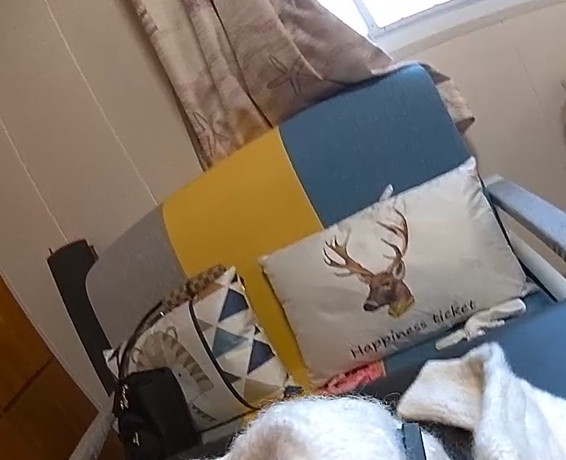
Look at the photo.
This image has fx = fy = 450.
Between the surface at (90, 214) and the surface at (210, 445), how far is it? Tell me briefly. Just about 109.7 cm.
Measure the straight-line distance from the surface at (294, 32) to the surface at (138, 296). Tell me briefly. It comes to 78.9 cm.
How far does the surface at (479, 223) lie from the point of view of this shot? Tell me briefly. The depth is 82.9 cm.
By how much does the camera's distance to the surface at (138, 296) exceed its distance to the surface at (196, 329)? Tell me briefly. The surface at (138, 296) sits 19.9 cm further back.
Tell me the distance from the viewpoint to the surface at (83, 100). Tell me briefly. Roughly 136.5 cm from the viewpoint.
